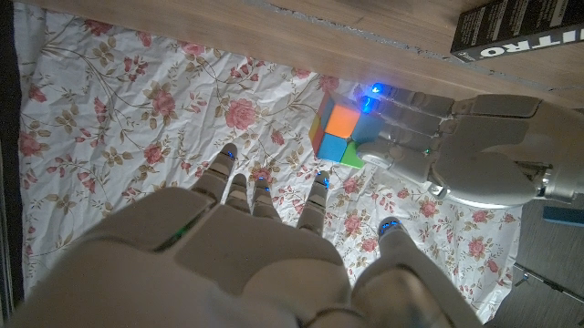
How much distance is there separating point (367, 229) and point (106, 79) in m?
0.81

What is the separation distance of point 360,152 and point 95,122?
2.115 feet

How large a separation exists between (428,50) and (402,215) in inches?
19.25

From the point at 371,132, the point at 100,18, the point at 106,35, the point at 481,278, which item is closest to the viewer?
the point at 371,132

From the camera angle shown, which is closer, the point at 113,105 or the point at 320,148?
the point at 320,148

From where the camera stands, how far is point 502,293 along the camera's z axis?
0.82 metres

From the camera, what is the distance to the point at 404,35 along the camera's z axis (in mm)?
317

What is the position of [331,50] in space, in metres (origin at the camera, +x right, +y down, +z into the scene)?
(0.073, -0.226, 0.414)

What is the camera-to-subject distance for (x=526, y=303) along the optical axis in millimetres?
1483

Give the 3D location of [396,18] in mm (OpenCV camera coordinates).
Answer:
(137, -192, 278)

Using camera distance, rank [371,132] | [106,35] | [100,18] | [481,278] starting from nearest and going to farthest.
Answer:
[371,132] → [100,18] → [106,35] → [481,278]

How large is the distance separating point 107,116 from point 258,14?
0.46 m

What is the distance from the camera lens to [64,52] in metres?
0.47

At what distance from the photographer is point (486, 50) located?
23.6 centimetres

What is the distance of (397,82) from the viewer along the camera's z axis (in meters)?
0.55

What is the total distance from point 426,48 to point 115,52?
2.183 ft

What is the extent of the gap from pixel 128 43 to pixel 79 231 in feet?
1.55

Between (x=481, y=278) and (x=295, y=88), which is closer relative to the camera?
(x=295, y=88)

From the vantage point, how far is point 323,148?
18.8cm

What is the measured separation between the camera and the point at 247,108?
56.4cm

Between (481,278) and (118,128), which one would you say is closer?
(118,128)

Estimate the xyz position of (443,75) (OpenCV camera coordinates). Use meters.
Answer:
(0.325, -0.196, 0.451)

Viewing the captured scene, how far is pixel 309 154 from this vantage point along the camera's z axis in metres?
0.61
